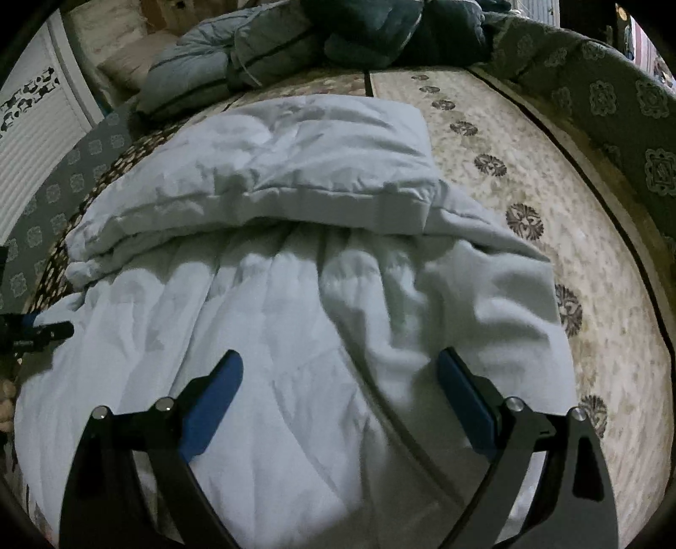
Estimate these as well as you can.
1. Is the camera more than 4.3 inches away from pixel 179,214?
yep
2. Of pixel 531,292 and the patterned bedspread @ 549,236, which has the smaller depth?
Pixel 531,292 is closer.
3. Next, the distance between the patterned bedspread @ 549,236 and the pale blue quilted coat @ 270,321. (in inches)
roughly 10.4 inches
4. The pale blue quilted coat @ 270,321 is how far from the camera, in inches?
Its depth is about 5.4 inches.
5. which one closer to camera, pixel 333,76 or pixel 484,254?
That's pixel 484,254.
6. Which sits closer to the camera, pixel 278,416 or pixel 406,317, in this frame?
Pixel 278,416, by the look of it.
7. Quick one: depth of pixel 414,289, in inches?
5.3 inches or so.
